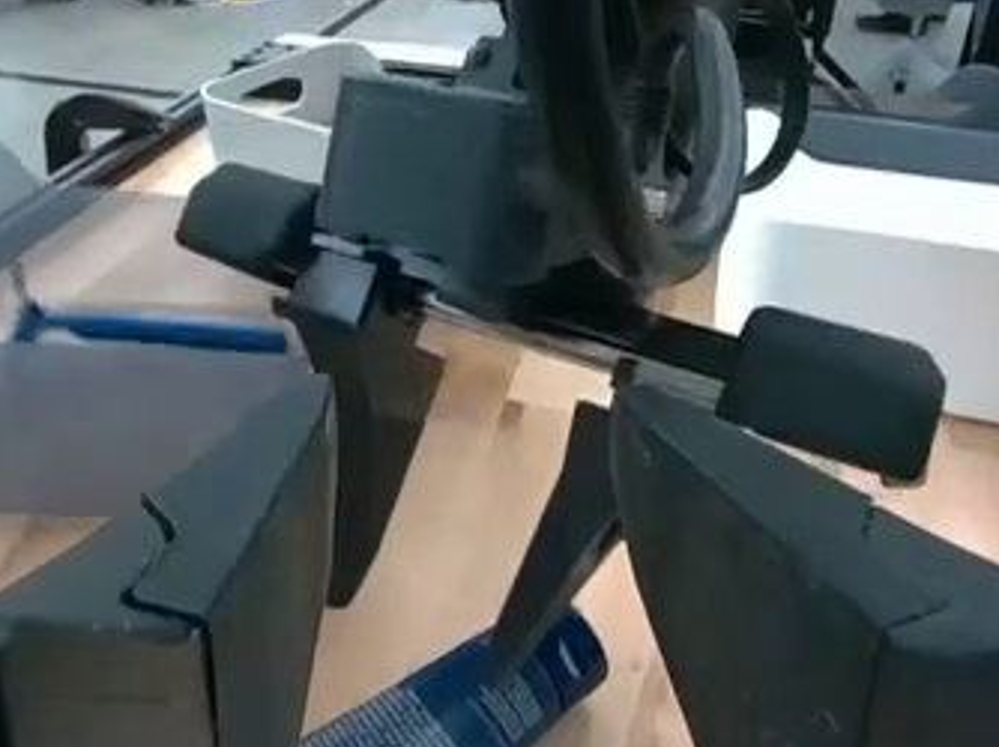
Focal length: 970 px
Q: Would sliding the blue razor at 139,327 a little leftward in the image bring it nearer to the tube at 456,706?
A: no
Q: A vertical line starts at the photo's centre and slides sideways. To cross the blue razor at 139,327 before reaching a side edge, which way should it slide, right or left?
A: left
